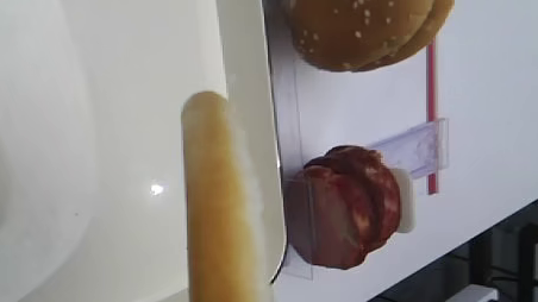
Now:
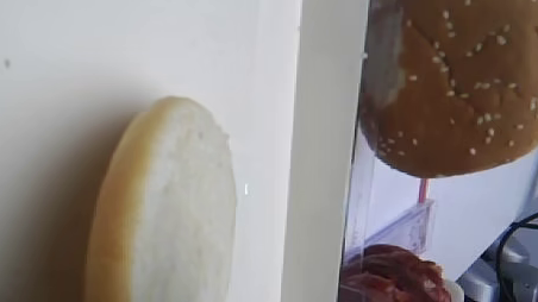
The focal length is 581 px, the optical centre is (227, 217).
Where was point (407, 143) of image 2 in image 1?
[311, 40]
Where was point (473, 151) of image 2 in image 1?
[358, 34]
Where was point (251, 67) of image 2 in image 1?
out of view
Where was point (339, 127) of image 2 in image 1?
[252, 35]
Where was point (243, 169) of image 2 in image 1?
[167, 76]
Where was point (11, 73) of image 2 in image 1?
out of view
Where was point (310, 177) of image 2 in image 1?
[240, 83]
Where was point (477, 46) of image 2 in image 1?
out of view
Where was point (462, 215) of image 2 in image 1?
[506, 139]
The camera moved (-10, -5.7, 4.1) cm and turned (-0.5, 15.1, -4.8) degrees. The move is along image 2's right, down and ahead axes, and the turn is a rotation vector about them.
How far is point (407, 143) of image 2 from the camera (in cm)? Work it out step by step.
In image 1: (311, 40)
Lens distortion: small
Without the rotation = (311, 40) rotated by (0.5, -15.1, 4.8) degrees = (172, 37)
Disparity in x = 172 − 407 = -235 px
Pixels from centre = 172 − 227 = -55 px
Depth = (focal length × move right − pixels from centre × move ahead) ÷ disparity = (581 × (-10) − (-55) × 4.1) ÷ (-235) = (-5810 − (-225.5)) ÷ (-235) = -5584.5 ÷ (-235) = 23.8 cm
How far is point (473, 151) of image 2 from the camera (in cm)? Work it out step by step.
In image 1: (358, 34)
Lens distortion: small
Without the rotation = (358, 34) rotated by (0.5, -15.1, 4.8) degrees = (218, 38)
Disparity in x = 218 − 473 = -255 px
Pixels from centre = 218 − 227 = -9 px
Depth = (focal length × move right − pixels from centre × move ahead) ÷ disparity = (581 × (-10) − (-9) × 4.1) ÷ (-255) = (-5810 − (-36.9)) ÷ (-255) = -5773.1 ÷ (-255) = 22.6 cm
